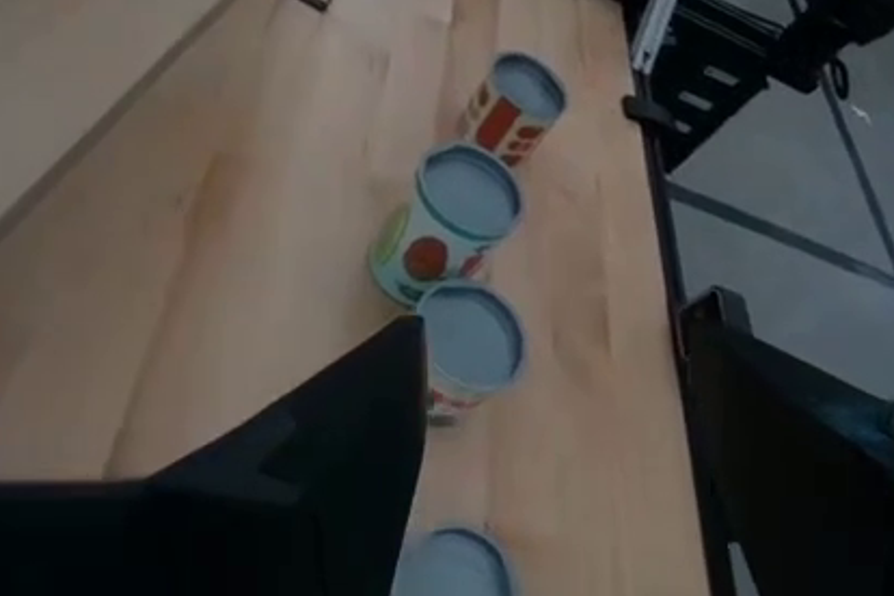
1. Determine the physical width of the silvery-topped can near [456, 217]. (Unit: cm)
5.2 cm
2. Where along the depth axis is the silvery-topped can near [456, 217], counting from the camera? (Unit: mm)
372 mm
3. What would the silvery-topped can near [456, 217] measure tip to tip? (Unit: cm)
10.1 cm
